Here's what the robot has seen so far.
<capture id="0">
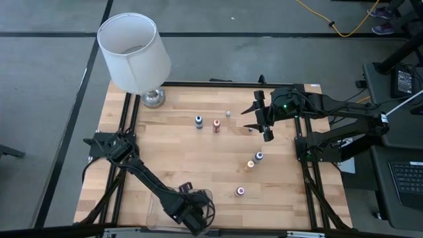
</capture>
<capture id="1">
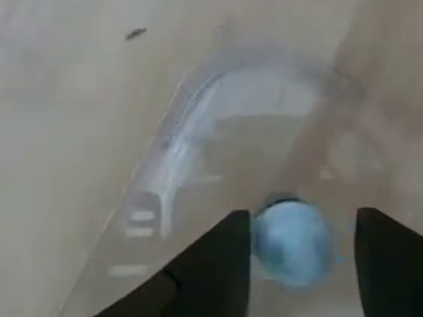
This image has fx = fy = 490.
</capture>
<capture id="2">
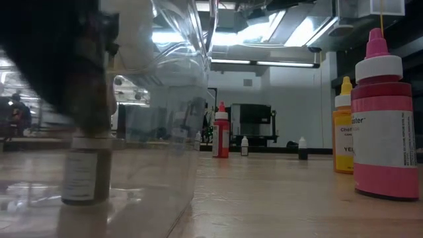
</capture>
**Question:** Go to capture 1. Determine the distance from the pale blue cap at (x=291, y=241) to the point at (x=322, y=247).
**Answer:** About 0.9 cm.

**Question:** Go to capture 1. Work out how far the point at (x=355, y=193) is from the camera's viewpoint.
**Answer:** About 14.2 cm.

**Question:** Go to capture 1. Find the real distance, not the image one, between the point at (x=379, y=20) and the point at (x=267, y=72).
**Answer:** About 3.7 cm.

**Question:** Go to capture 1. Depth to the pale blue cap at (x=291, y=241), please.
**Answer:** About 11.5 cm.

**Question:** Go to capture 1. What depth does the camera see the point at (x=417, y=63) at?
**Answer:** About 14.1 cm.

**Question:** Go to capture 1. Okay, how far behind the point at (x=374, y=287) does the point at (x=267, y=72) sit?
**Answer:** About 5.4 cm.

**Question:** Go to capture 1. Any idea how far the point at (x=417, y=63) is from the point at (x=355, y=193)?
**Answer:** About 4.4 cm.

